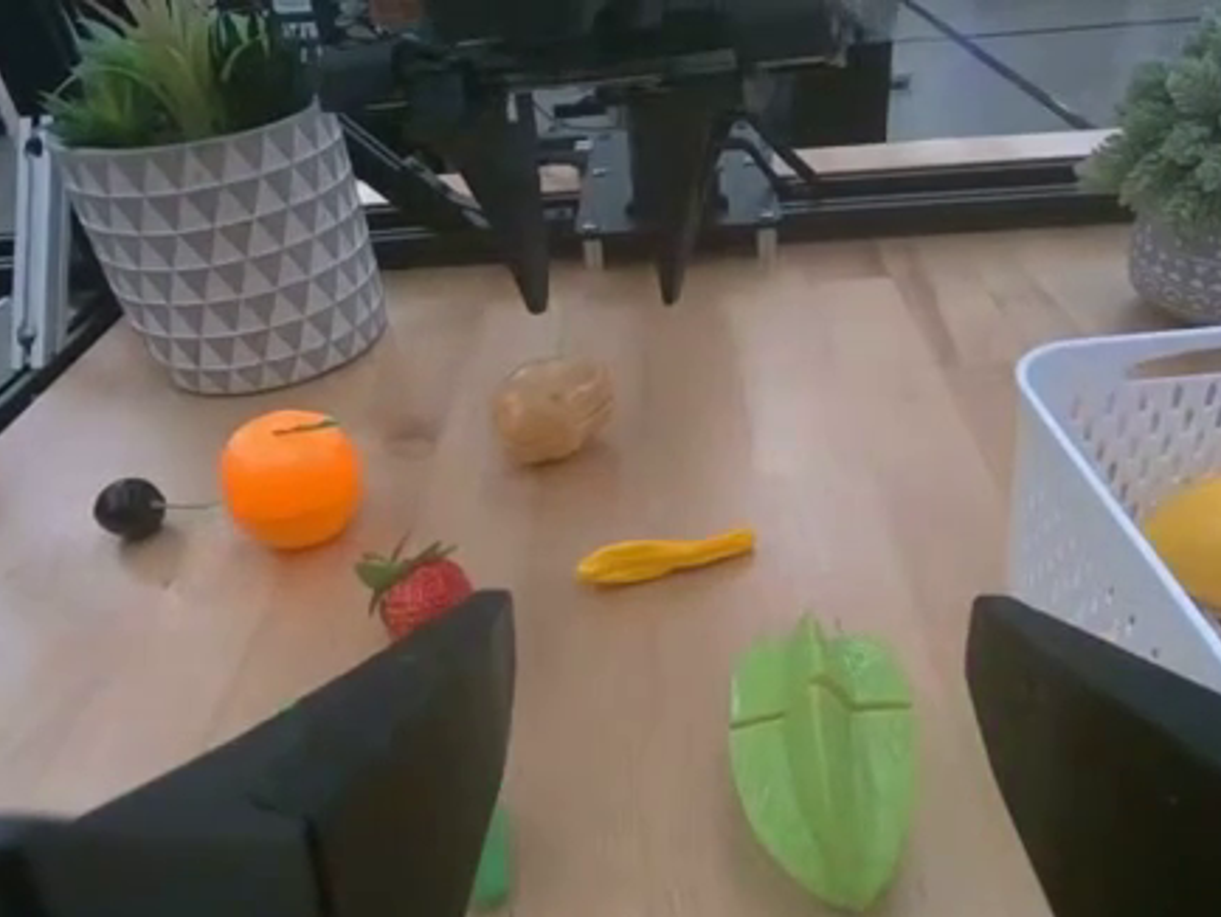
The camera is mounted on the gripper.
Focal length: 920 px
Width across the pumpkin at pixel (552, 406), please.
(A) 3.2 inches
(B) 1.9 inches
(B) 1.9 inches
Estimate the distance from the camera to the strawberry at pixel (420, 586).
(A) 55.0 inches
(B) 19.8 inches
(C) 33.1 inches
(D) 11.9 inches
(D) 11.9 inches
